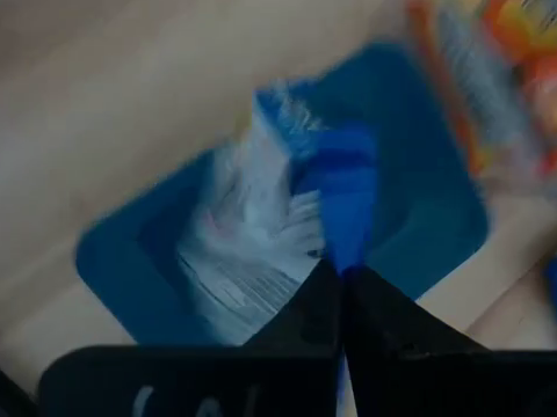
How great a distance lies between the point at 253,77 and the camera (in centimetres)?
23.0

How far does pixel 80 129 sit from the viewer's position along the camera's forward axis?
0.709ft

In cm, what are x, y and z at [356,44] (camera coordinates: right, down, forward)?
(5.1, -10.6, 23.9)

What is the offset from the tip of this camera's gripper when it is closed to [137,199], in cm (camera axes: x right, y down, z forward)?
(-10.1, -2.5, 11.7)

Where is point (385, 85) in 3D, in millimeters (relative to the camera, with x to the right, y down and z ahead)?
(72, -82, 245)

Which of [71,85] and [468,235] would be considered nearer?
[71,85]

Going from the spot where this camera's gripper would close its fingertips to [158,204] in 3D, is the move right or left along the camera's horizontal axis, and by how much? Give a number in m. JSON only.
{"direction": "left", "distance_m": 0.089}

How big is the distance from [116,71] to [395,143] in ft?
0.572

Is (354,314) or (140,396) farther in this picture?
(354,314)

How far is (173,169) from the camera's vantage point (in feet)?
0.744

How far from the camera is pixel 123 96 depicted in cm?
21.8

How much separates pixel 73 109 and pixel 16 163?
0.136 feet

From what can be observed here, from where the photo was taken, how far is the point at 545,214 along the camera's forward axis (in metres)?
0.276

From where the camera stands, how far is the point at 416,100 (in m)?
0.249

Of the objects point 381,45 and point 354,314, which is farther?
point 381,45

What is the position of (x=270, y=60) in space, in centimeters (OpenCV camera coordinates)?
(-0.4, -9.0, 23.1)

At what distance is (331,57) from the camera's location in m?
0.237

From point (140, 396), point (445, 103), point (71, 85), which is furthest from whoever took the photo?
point (445, 103)

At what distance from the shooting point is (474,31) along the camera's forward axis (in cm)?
20.7

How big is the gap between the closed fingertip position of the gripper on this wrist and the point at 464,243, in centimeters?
19.6

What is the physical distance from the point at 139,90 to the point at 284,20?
0.315ft

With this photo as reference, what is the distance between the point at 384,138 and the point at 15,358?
0.256 metres

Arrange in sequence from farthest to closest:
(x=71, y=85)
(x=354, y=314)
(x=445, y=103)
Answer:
1. (x=445, y=103)
2. (x=71, y=85)
3. (x=354, y=314)

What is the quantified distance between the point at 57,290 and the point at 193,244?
7.9 centimetres

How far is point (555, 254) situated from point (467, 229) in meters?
0.084

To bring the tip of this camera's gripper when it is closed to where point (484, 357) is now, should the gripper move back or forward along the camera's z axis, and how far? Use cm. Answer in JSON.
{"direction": "back", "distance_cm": 7.4}

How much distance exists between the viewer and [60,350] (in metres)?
0.225
